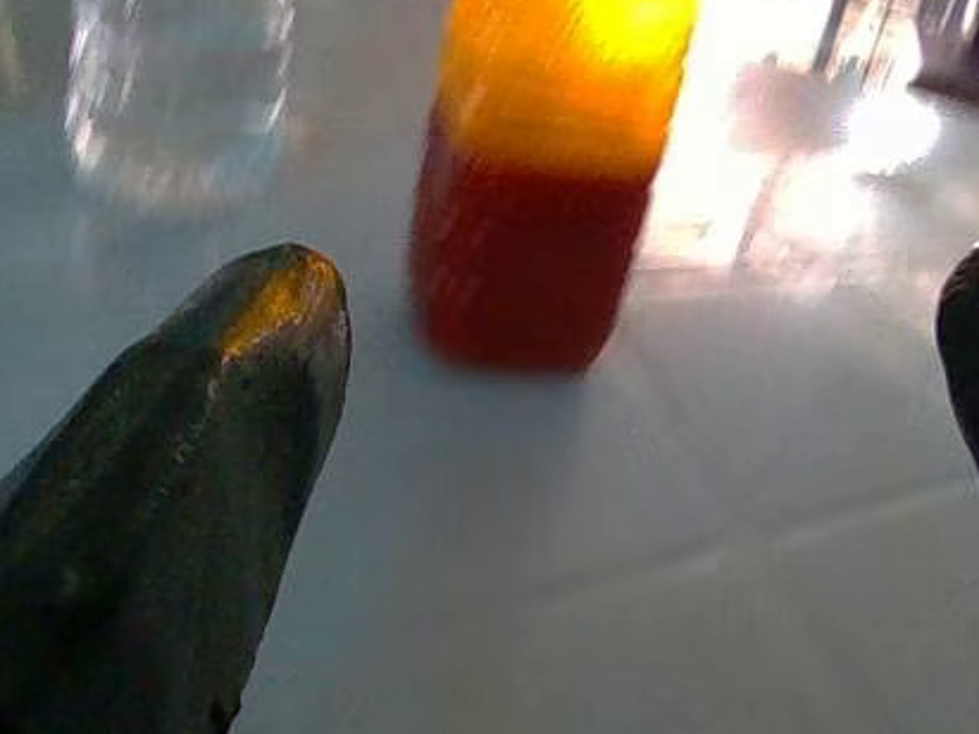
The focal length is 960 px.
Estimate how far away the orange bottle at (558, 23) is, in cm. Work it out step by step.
Actual size ≈ 5.6 cm
Endpoints: (450, 5), (689, 46)
Size in the image = sqrt((689 - 450)^2 + (46 - 5)^2) = 242 px
Depth = focal length * actual size / size in the image = 960 * 5.6 / 242 = 22.2 cm
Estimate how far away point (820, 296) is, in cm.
34.7
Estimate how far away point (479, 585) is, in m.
0.187
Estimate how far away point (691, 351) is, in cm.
28.9
